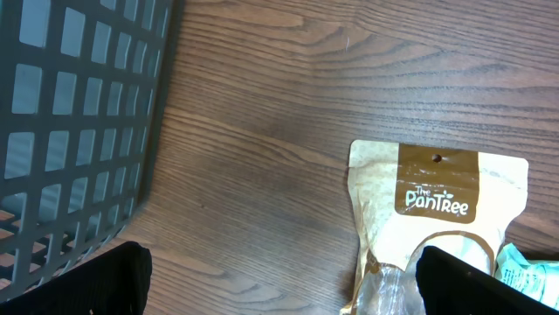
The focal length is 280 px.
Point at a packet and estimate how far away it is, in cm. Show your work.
Pixel: (439, 197)
Endpoints: (356, 227), (504, 236)
Apparent span = √((504 − 356)² + (236 − 227)²) = 148 px
Real span ≈ 13.2 cm
Depth = focal length × real span / apparent span = 280 × 13.2 / 148 = 25.0 cm
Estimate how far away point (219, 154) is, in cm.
31.0
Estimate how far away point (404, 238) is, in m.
0.249
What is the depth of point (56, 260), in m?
0.202
